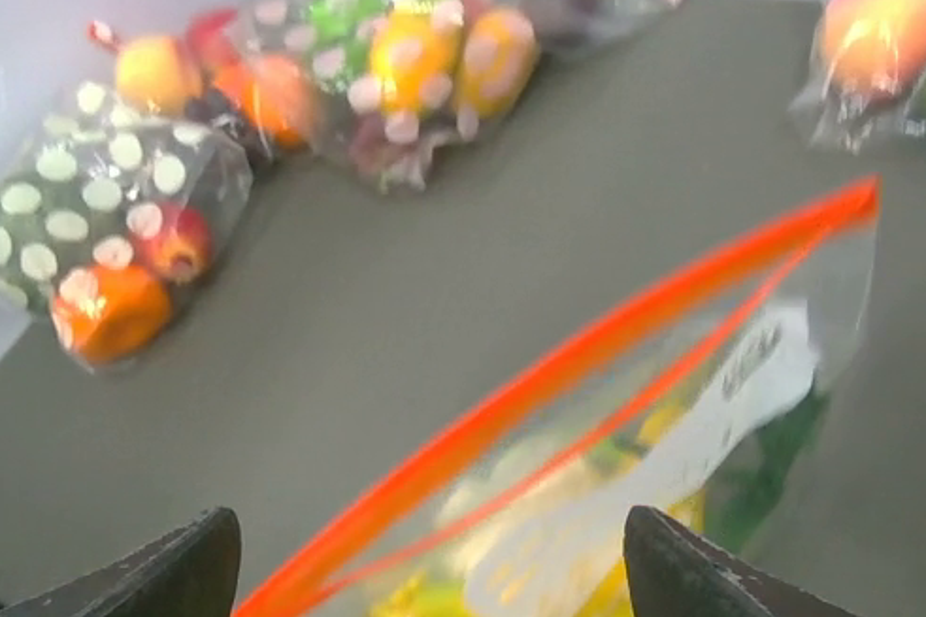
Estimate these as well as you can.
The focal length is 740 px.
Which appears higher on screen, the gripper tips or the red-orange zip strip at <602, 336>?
In the photo, the red-orange zip strip at <602, 336> appears higher than the gripper tips.
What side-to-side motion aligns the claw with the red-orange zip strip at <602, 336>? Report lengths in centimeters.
Around 4.8 cm right.
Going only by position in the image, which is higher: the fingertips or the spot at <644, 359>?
In the image, the spot at <644, 359> appears higher than the fingertips.
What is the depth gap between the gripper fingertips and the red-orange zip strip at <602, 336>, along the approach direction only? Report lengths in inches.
2.9 in forward.
